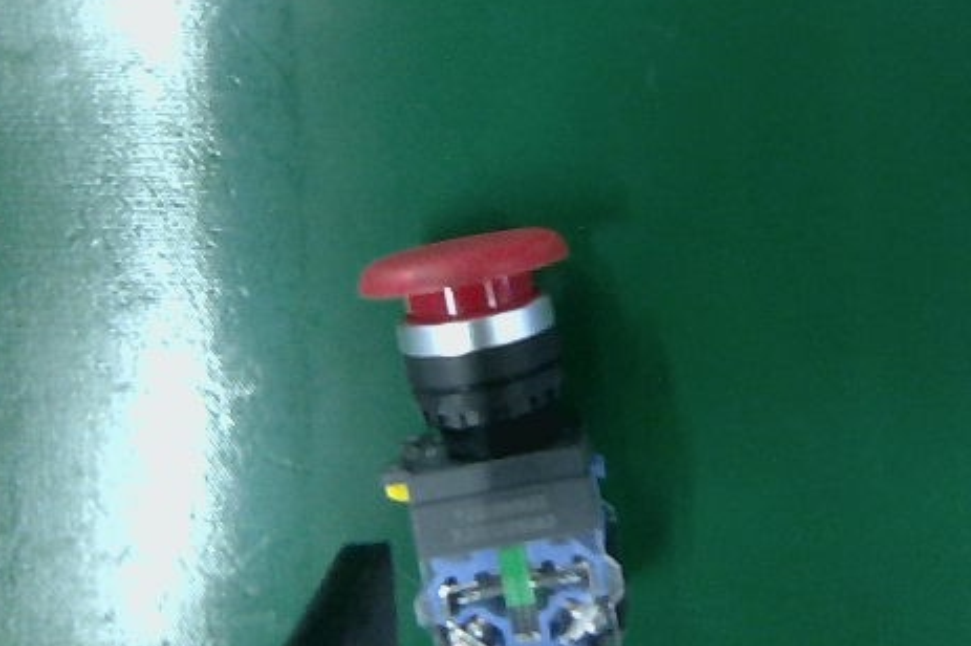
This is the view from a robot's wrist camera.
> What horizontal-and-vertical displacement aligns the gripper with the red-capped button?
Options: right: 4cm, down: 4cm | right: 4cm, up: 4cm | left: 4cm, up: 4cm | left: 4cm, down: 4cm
left: 4cm, up: 4cm
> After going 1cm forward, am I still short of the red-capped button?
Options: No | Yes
Yes
